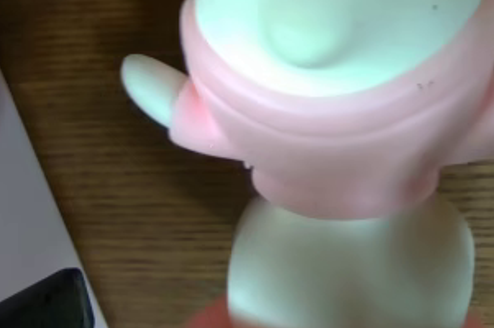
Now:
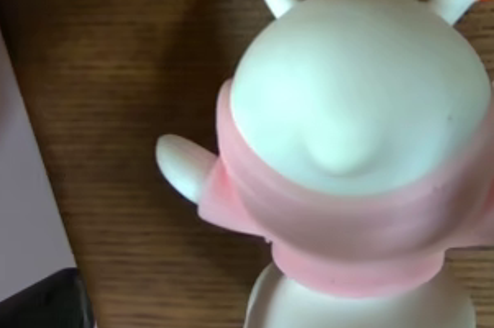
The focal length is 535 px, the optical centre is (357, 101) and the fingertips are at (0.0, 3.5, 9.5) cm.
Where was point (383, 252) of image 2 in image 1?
[367, 163]
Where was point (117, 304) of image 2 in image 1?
[105, 249]
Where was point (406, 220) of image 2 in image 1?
[389, 123]
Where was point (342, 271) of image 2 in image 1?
[325, 189]
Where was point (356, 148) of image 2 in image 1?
[326, 36]
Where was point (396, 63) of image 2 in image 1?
out of view
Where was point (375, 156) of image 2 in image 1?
[348, 46]
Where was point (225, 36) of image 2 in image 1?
out of view
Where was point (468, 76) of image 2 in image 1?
out of view
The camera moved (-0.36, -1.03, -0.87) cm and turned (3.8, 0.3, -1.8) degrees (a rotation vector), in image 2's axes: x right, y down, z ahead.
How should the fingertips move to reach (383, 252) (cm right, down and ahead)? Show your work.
In image 1: (367, 163)
Lens distortion: small
Corrected for the turn = (367, 163) rotated by (-3.8, -0.3, 1.8) degrees = (362, 200)
Shift in y = 200 - 252 = -52 px
Pixels from centre = 200 - 101 = 99 px
Depth = (focal length * move down - pixels from centre * move ahead) / shift = (535 * (-1.03) - 99 * (-0.87)) / (-52) = (-551.05 - (-86.13)) / (-52) = -464.92 / (-52) = 8.9 cm
Right of the camera = (x - centre x) * depth / focal length = (383 - 357) * 8.9 / 535 = 0.4 cm
Down from the camera = (y - centre y) * depth / focal length = (252 - 101) * 8.9 / 535 = 2.5 cm
Offset = (right, down, depth) - fingertips = (0.4, 2.5, 8.9) - (0.0, 3.5, 9.5) = (0.4, -1.0, -0.6) cm
Between the fingers? maybe
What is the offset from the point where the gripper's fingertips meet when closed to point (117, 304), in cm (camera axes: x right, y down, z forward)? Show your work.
In image 1: (105, 249)
Lens distortion: small
Corrected for the turn = (105, 249) rotated by (-3.8, -0.3, 1.8) degrees = (91, 280)
Shift in x = 91 - 117 = -26 px
Pixels from centre = 91 - 357 = -266 px
Depth = (focal length * move right - pixels from centre * move ahead) / shift = (535 * (-0.36) - (-266) * (-0.87)) / (-26) = (-192.6 - 231.42) / (-26) = -424.02 / (-26) = 16.3 cm
Right of the camera = (x - centre x) * depth / focal length = (117 - 357) * 16.3 / 535 = -7.3 cm
Down from the camera = (y - centre y) * depth / focal length = (304 - 101) * 16.3 / 535 = 6.2 cm
Offset = (right, down, depth) - fingertips = (-7.3, 6.2, 16.3) - (0.0, 3.5, 9.5) = (-7.3, 2.7, 6.8) cm
Between the fingers? no
